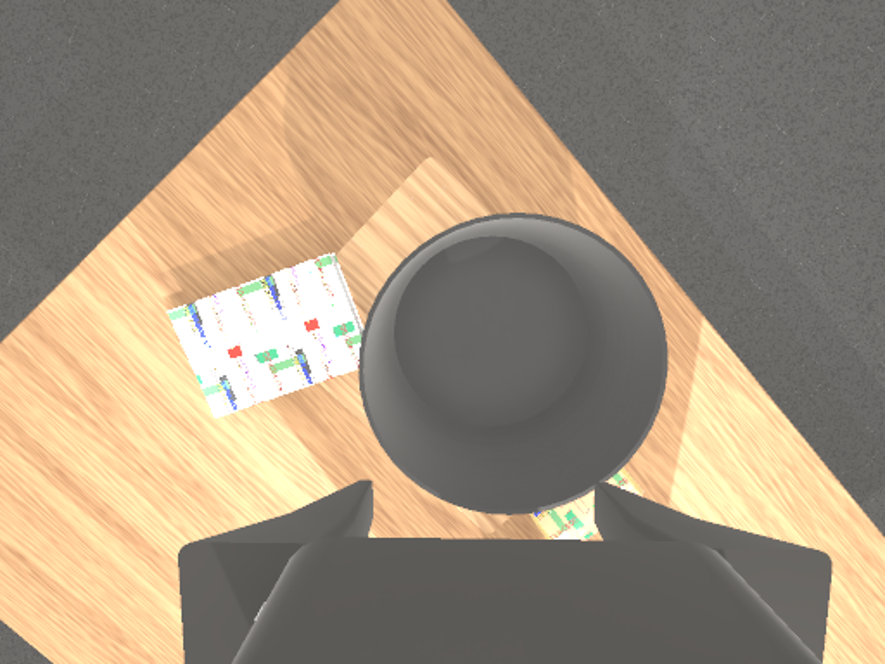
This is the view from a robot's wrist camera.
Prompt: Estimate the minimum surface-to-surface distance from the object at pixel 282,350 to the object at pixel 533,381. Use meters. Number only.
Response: 0.017

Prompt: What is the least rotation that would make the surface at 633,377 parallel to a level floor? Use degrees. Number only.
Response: 89

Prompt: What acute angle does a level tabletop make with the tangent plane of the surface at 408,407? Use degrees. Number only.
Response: 83

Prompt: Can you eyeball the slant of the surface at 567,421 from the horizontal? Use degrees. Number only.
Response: 84

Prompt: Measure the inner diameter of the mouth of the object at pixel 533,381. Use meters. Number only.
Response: 0.238

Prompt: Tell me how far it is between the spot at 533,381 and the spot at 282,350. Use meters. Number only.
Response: 0.276

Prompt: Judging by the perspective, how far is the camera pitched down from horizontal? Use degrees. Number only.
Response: 80

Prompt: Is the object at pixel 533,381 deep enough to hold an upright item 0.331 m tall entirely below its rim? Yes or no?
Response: No.

